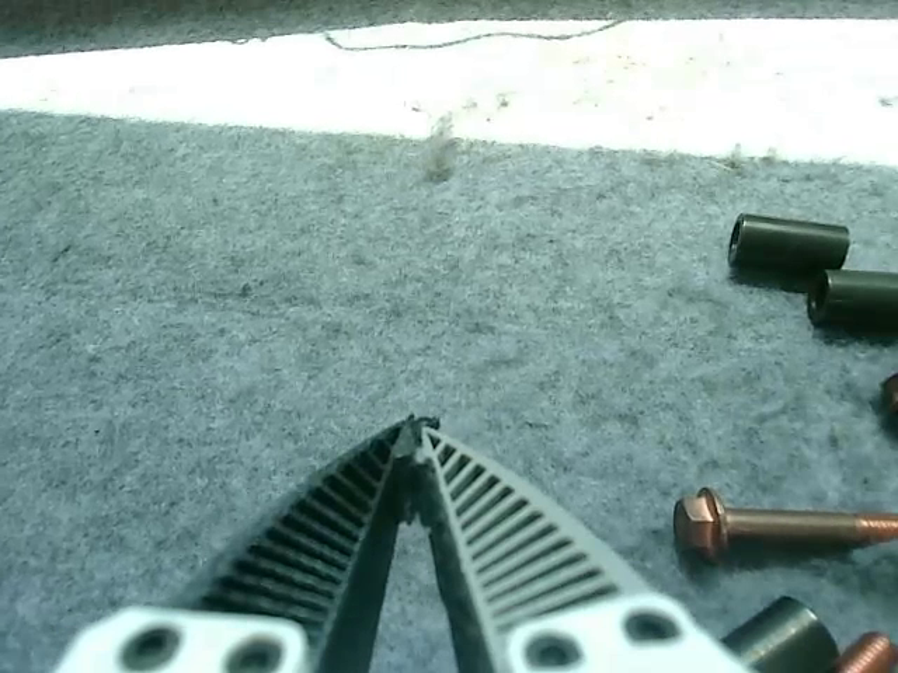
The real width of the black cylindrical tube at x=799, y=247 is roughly 1.7 centimetres.
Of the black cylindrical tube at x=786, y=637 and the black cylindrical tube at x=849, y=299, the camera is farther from the black cylindrical tube at x=849, y=299.
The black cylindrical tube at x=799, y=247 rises 1.6 centimetres from the floor.
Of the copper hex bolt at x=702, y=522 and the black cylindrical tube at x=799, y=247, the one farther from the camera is the black cylindrical tube.
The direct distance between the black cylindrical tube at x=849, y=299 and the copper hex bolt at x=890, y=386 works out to 3.0 centimetres.
